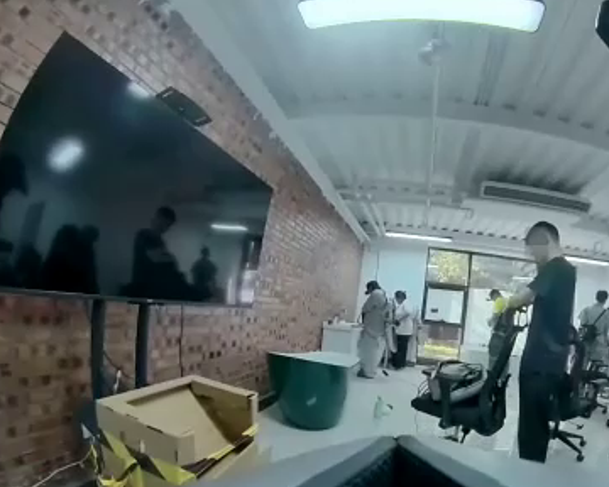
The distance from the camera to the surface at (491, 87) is 1.669 m.
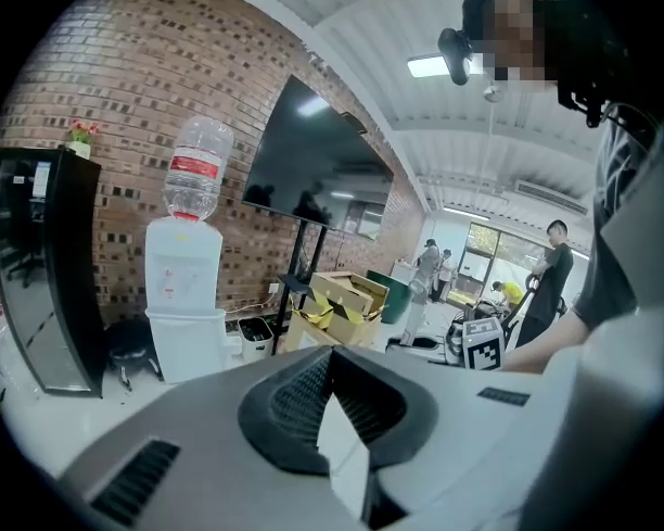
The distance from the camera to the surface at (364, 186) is 1.276 m.
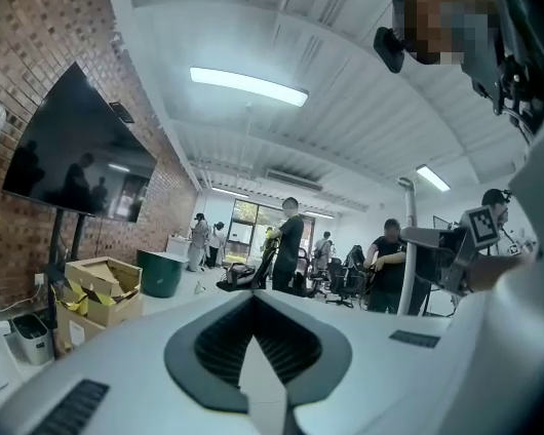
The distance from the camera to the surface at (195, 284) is 3.056 m.
